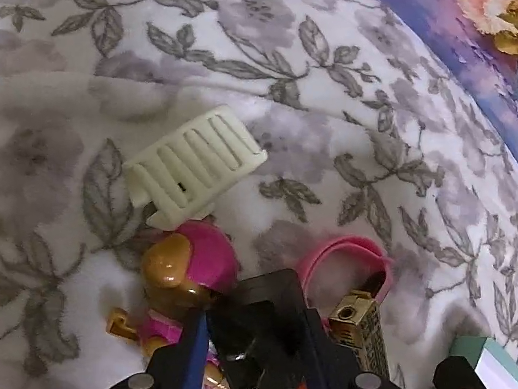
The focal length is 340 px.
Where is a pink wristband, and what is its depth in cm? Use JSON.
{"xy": [354, 249], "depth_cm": 18.3}
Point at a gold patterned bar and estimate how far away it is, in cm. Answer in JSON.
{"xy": [367, 333], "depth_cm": 14.3}
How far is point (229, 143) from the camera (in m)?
0.130
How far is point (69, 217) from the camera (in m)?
0.141
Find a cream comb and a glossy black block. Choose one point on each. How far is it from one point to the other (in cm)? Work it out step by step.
Cream comb: at (196, 171), depth ≈ 12.2 cm
Glossy black block: at (251, 311), depth ≈ 11.3 cm
Gap across the image ≈ 5.3 cm
Depth gap = 12.2 − 11.3 = 0.9 cm
Total distance = √(gap across the image² + depth gap²) = √(5.3² + 0.9²) = 5.4 cm
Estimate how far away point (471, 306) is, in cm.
22.9
